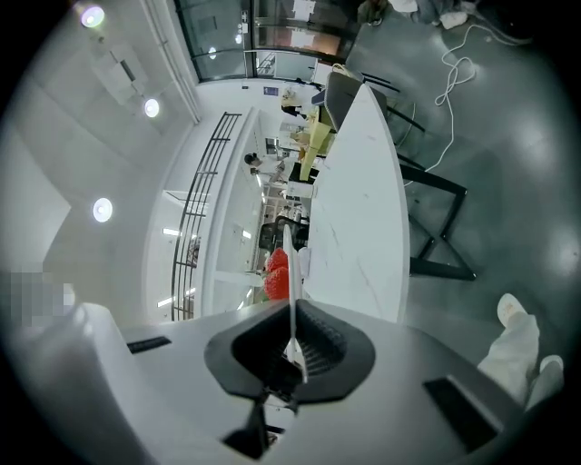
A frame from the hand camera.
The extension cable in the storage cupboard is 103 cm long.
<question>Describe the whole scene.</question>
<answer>A wide, fisheye view, turned on its side, shows a bright indoor space with white walls, round ceiling lights and a smooth grey floor. A dark gripper is near the bottom, with red objects and a long pale surface just beyond it. Chairs, a black railing and a few people can be seen around the room.</answer>
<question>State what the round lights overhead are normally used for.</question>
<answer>They are used to light up the room.</answer>
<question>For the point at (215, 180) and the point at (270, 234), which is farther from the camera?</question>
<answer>point at (215, 180)</answer>
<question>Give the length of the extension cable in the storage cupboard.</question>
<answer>It is 103 cm long.</answer>
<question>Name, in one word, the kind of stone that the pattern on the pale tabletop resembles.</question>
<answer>Marble</answer>
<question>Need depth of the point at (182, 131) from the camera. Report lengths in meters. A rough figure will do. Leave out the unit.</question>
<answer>3.4</answer>
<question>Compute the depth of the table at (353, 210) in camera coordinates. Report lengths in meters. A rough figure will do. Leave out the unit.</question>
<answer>0.3</answer>
